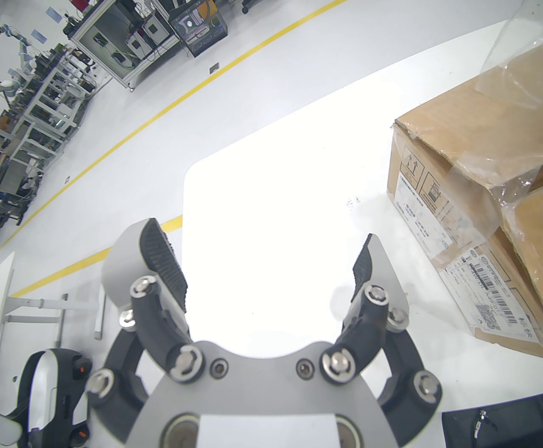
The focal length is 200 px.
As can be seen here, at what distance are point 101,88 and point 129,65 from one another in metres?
1.68

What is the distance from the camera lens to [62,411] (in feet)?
3.47

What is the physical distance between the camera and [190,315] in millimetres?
433

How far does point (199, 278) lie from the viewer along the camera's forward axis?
0.46 m

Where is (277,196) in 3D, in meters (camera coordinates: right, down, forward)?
(0.030, -0.062, 0.432)

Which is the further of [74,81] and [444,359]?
[74,81]

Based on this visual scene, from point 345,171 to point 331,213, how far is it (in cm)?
8.9

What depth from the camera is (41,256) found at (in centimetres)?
227.6

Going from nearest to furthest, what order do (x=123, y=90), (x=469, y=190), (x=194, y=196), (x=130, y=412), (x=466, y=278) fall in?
(x=130, y=412) → (x=469, y=190) → (x=466, y=278) → (x=194, y=196) → (x=123, y=90)

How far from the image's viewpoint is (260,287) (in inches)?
15.13

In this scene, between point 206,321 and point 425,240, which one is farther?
point 206,321

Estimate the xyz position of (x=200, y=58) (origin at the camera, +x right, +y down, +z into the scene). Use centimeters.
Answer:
(-69.4, -182.8, 213.0)

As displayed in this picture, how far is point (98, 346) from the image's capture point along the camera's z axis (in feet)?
4.49

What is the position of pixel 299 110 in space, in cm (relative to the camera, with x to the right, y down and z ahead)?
(8.7, -27.9, 48.5)

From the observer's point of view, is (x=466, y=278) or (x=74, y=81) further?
(x=74, y=81)

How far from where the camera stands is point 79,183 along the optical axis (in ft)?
8.00

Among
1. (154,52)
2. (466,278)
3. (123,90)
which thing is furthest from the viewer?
(123,90)

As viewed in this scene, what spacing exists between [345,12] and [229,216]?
201.3 cm

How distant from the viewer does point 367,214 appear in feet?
1.12

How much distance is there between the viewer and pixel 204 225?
49.9 centimetres

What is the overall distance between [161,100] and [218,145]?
1.29m

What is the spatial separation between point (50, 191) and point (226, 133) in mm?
3305

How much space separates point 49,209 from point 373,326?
4016 mm
